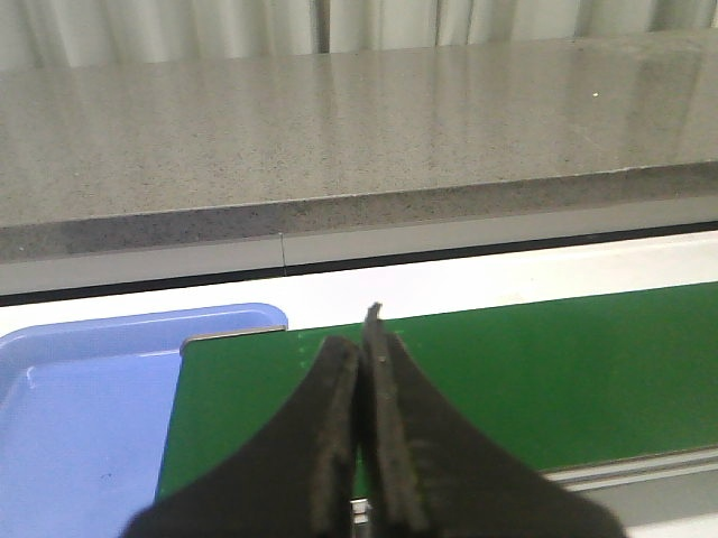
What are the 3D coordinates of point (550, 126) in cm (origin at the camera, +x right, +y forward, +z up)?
(24.1, 70.1, 15.0)

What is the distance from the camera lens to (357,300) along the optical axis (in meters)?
0.570

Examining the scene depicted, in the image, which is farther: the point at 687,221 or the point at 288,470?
the point at 687,221

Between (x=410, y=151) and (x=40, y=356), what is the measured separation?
17.01 inches

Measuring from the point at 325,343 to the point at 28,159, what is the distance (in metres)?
0.692

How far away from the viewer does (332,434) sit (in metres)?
0.080

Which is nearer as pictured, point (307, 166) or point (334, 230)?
point (334, 230)

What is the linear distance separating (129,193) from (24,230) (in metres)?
0.102

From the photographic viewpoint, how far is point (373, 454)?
0.288 ft

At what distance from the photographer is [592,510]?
6.2cm

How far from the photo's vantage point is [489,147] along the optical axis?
0.650m

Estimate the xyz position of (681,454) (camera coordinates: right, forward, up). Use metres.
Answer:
(0.190, 0.328, -0.125)

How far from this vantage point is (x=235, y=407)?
0.368 metres

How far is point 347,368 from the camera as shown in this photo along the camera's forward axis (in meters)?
0.102

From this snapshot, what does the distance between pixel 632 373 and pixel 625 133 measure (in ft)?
1.262

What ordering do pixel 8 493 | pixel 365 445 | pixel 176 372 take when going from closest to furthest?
pixel 365 445 < pixel 8 493 < pixel 176 372

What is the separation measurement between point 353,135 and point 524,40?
59.9 cm

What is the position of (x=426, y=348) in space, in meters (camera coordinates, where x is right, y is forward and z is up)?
(0.050, 0.410, -0.077)

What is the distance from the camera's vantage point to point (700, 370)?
0.377m

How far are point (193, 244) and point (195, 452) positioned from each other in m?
0.278

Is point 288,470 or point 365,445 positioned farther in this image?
point 365,445

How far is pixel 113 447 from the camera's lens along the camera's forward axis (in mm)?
424

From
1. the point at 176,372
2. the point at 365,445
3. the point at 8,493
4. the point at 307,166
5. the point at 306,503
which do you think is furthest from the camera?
the point at 307,166
